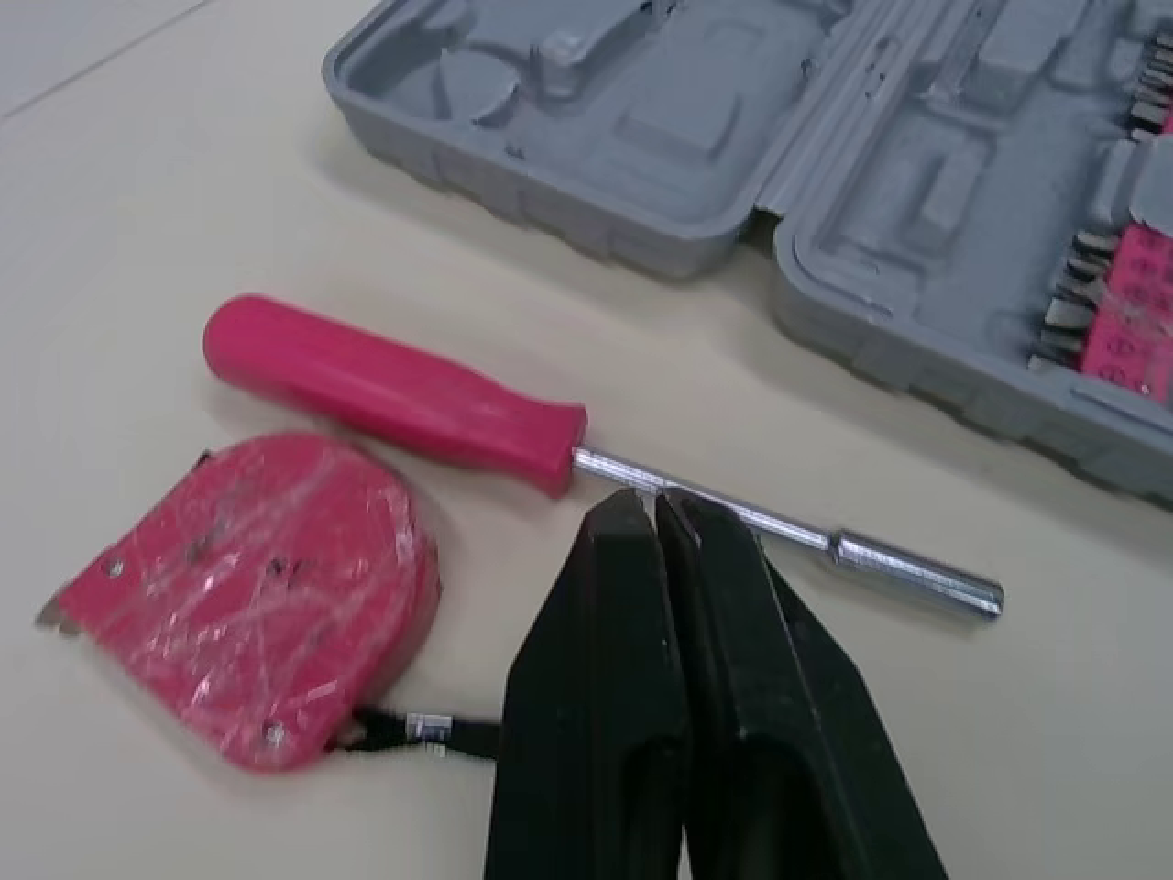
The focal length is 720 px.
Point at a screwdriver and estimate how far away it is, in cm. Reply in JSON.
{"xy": [396, 393], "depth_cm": 14.6}
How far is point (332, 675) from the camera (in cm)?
12.4
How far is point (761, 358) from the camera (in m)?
0.171
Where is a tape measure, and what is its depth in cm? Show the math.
Position in the image: (259, 587)
Endpoints: (161, 703), (384, 468)
Apparent size = sqrt((384 - 161)**2 + (703 - 468)**2) = 324 px
Actual size ~ 5.6 cm
Distance = focal length * actual size / apparent size = 720 * 5.6 / 324 = 12.4 cm
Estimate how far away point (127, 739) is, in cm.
13.5
